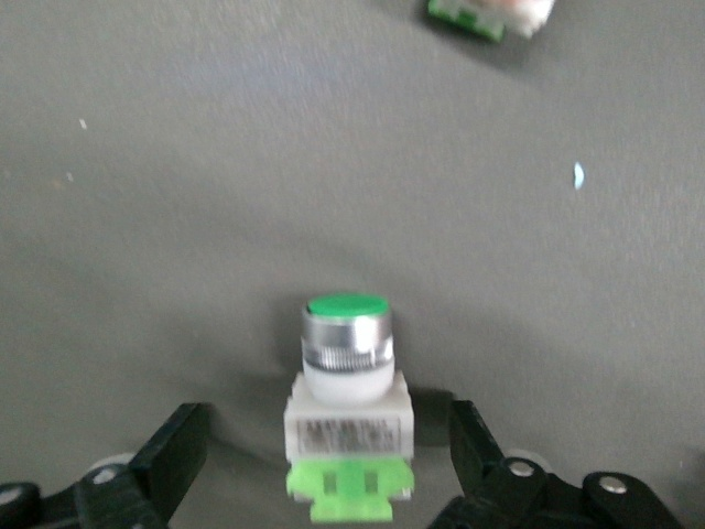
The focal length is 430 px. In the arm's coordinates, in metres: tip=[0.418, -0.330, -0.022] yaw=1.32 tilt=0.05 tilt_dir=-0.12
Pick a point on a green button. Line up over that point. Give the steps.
Green button: at (338, 305)
Going straight down, the gripper lands at: (329, 430)
Error right in the picture ≈ 0.006 m
Error up in the picture ≈ 0.056 m
Picture right, in the arm's axes = (cos(yaw), sin(yaw)) = (cos(1.32), sin(1.32)) = (0.248, 0.969)
Picture up, in the arm's axes = (-sin(yaw), cos(yaw)) = (-0.969, 0.248)
Move = error right × picture right + error up × picture up = 0.006 × (0.248, 0.969) + 0.056 × (-0.969, 0.248) = (-0.053, 0.020) m
Target = tip + move = (0.418, -0.330) + (-0.053, 0.020) = (0.365, -0.310) m
Length of the move = √((-0.053)² + 0.020²) = 0.057 m
Lined up already (within 0.02 m)? 0.057 ≥ 0.02, so no
